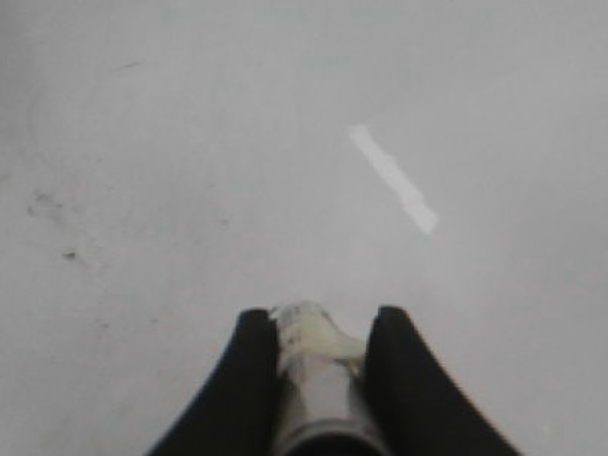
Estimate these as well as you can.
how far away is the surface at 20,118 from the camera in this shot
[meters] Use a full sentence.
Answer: The surface at 20,118 sits 0.253 m from the camera.
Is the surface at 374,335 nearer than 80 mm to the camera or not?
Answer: no
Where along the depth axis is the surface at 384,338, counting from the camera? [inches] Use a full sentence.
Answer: The surface at 384,338 has a depth from the camera of 4.2 in.
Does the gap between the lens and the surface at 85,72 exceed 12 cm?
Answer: yes
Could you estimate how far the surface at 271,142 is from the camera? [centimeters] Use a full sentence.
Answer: In camera coordinates, the surface at 271,142 has a depth of 23.0 cm.
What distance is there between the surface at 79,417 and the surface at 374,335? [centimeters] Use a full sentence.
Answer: In the real scene, the surface at 79,417 and the surface at 374,335 are separated by 13.4 cm, point to point.
